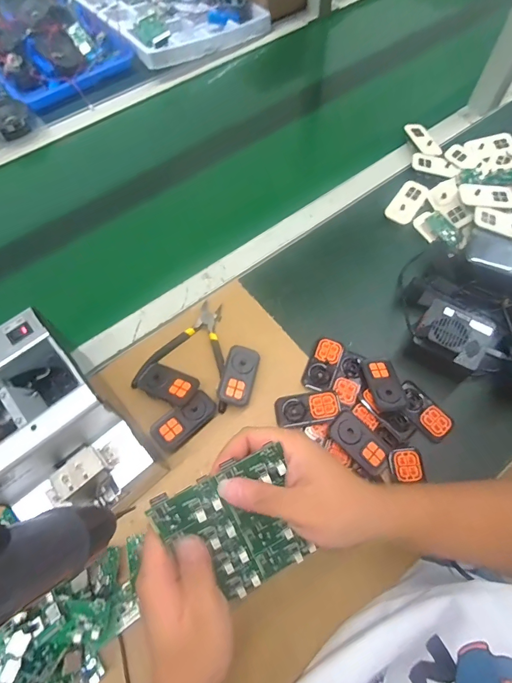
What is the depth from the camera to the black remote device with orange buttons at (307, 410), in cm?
44.5
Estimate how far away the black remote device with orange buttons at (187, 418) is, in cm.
44.1
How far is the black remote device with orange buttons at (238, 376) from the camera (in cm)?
45.8
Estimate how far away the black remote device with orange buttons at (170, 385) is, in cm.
45.5
